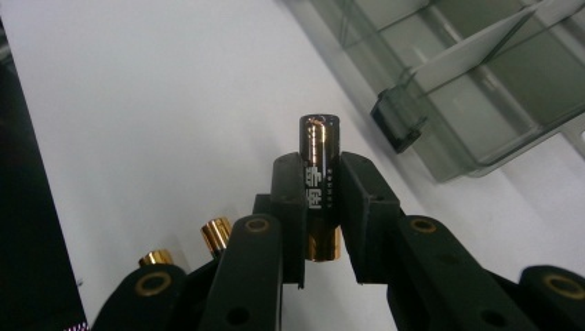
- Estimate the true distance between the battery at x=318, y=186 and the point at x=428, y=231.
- 4 cm
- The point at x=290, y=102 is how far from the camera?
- 17 cm
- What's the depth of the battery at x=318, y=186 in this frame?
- 10 cm
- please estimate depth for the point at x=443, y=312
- 5 cm
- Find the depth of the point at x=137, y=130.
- 17 cm
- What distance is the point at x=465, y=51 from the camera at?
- 14 cm
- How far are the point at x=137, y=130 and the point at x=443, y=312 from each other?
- 18 cm
